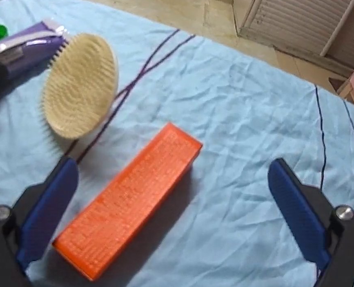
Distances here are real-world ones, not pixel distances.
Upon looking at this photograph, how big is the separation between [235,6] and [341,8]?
939mm

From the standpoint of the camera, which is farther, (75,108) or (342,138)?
(342,138)

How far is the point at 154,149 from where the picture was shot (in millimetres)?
131

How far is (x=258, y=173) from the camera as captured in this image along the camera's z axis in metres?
0.167

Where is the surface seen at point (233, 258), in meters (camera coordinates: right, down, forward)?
(0.031, 0.067, 0.130)

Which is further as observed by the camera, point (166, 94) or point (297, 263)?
point (166, 94)

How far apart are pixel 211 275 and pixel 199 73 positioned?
0.156 m

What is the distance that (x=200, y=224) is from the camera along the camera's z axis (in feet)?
0.454

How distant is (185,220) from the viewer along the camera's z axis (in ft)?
0.450

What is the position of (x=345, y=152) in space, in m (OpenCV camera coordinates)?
(0.156, 0.016, 0.196)

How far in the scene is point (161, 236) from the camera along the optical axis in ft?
0.424

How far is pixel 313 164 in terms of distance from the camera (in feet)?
0.592

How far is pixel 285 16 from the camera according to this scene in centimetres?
154.0

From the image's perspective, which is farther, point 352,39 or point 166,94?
point 352,39

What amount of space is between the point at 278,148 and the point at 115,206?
129mm

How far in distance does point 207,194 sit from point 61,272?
0.309 ft

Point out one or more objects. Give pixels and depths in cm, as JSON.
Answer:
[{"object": "orange box", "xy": [128, 206], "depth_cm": 11.1}]

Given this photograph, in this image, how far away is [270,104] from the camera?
0.205 metres
